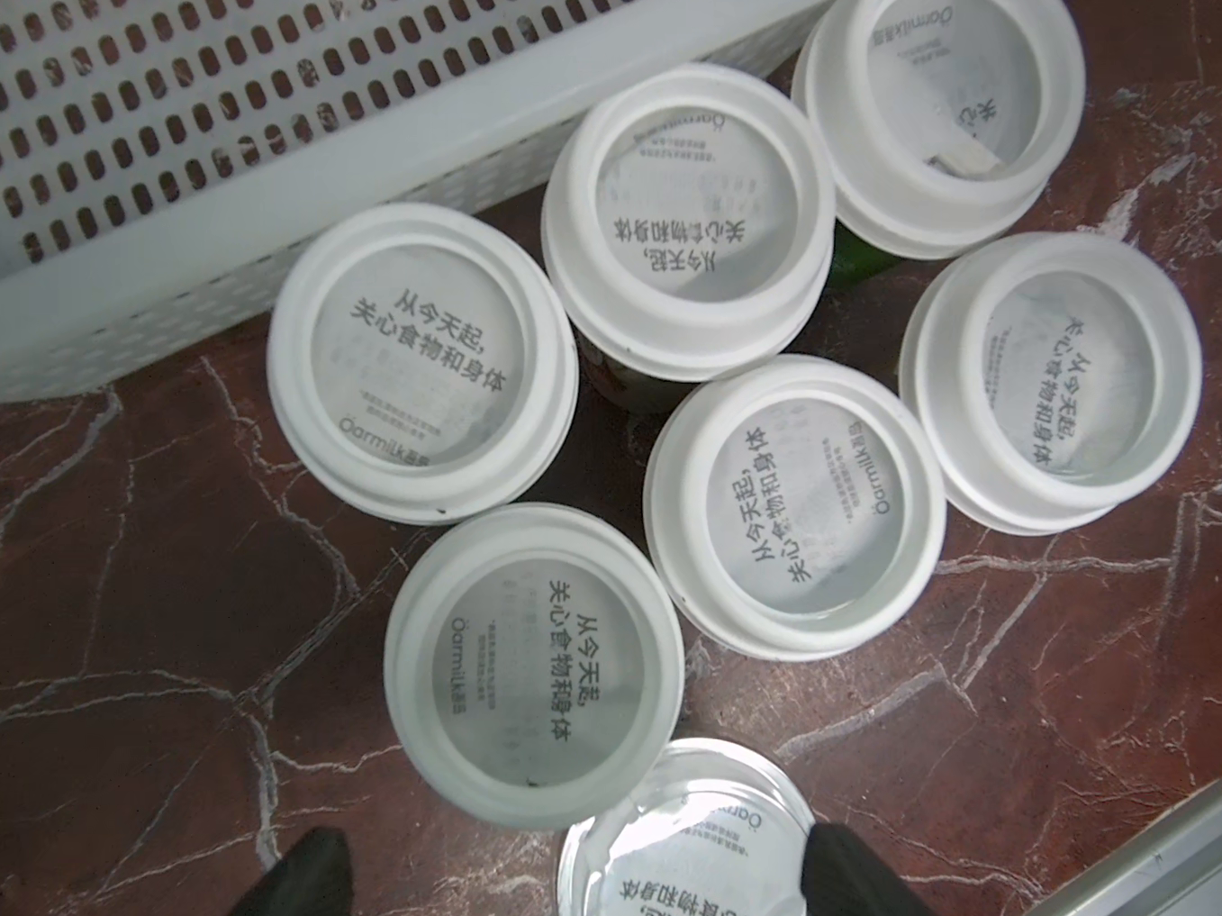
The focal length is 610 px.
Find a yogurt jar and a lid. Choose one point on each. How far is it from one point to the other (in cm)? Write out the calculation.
Yogurt jar: pixel (423, 349), depth ≈ 14.8 cm
Lid: pixel (531, 639), depth ≈ 14.7 cm
Difference in the image plane ≈ 7.1 cm
Depth difference = 14.8 - 14.7 = 0.1 cm
Straight-line distance = √(difference in the image plane² + depth difference²) = √(7.1² + 0.1²) = 7.1 cm
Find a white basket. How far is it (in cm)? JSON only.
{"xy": [297, 95], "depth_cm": 20.9}
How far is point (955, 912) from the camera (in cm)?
22.2
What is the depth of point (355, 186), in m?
0.111
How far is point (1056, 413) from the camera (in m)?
0.161
